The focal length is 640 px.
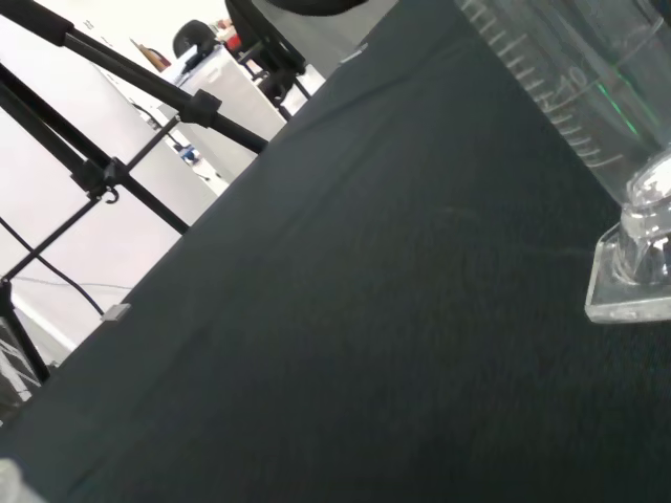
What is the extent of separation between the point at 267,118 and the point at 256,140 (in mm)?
2198

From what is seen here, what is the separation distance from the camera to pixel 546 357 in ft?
0.640

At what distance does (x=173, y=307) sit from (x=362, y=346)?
0.848 feet

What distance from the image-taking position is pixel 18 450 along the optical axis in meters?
0.471

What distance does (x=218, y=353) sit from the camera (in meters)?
0.365

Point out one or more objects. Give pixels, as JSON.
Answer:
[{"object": "tube", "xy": [556, 85]}]

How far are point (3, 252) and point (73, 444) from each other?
6.640 feet

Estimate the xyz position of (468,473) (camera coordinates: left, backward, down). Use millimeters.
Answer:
(-36, -181, 62)

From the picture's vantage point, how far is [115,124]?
266.8cm

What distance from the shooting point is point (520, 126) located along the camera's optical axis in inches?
13.08

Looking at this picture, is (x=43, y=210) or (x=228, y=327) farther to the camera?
(x=43, y=210)

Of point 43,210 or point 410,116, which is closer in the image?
point 410,116

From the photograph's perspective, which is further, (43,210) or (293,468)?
(43,210)

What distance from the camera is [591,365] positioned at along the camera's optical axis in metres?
0.182

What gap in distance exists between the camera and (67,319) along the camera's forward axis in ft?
7.663

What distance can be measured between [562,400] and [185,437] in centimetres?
19.7

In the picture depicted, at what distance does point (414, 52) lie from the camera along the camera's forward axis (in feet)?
1.982

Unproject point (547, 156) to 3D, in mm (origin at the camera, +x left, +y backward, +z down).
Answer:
(-94, -289, -43)
